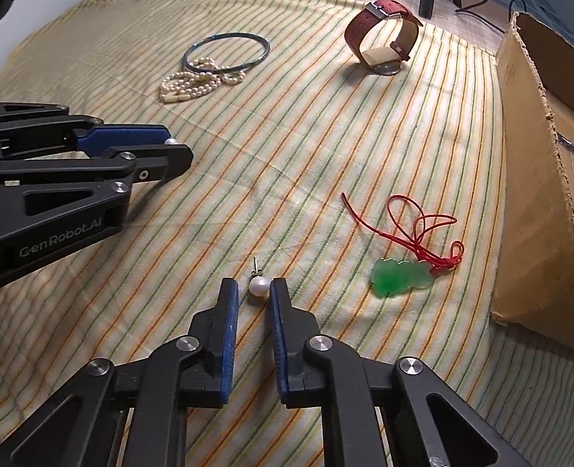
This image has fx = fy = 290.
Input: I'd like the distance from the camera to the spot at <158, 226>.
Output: 0.142 m.
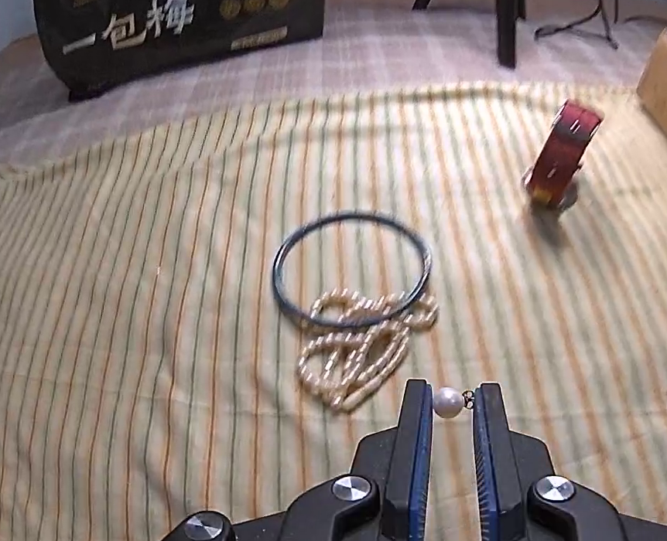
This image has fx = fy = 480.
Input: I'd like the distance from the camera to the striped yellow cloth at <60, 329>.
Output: 0.207 m.
